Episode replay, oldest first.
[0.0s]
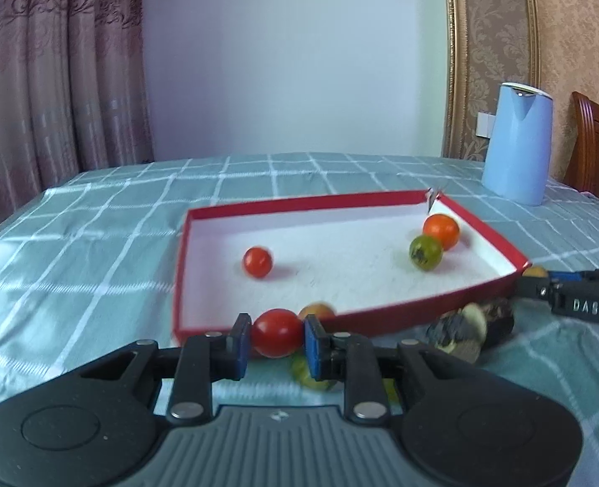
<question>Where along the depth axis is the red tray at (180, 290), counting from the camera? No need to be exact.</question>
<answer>around 0.21 m</answer>
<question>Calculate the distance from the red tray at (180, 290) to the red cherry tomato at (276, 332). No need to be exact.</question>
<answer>around 0.10 m</answer>
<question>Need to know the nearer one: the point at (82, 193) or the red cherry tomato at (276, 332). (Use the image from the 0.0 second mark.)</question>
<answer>the red cherry tomato at (276, 332)</answer>
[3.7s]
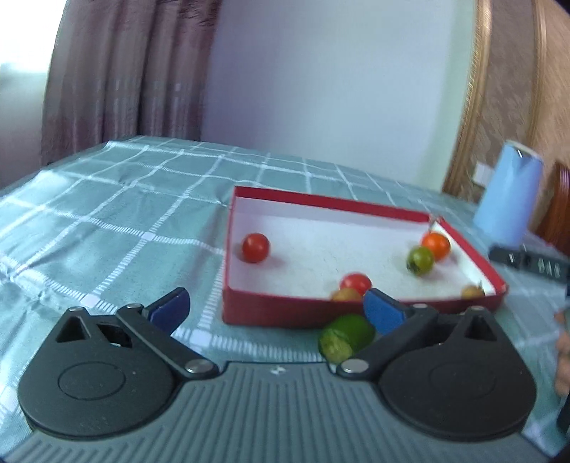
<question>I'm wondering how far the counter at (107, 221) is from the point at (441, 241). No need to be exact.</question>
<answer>around 0.40 m</answer>
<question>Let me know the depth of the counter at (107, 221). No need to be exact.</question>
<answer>around 0.25 m</answer>
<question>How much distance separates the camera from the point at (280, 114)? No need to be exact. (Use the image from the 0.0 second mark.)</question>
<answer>around 1.14 m</answer>
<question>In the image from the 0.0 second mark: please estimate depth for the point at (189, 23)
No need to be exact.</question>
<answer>around 0.97 m</answer>
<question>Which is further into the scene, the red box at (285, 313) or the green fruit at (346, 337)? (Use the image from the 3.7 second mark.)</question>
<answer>the red box</answer>
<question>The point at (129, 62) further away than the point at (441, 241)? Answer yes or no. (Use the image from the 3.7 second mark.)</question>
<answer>yes</answer>
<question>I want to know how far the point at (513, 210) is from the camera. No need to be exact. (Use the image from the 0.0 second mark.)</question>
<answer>around 0.45 m</answer>
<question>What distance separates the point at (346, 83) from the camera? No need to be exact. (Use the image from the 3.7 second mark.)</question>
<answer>around 1.03 m</answer>
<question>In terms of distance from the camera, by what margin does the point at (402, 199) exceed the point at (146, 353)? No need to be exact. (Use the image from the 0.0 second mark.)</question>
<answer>around 0.31 m</answer>
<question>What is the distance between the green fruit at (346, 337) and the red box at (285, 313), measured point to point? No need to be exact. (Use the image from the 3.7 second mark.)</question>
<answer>around 0.04 m</answer>
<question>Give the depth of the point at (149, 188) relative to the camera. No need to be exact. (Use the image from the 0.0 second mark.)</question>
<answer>around 0.48 m</answer>
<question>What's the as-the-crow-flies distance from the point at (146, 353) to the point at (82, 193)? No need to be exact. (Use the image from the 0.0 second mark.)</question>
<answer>around 0.54 m</answer>
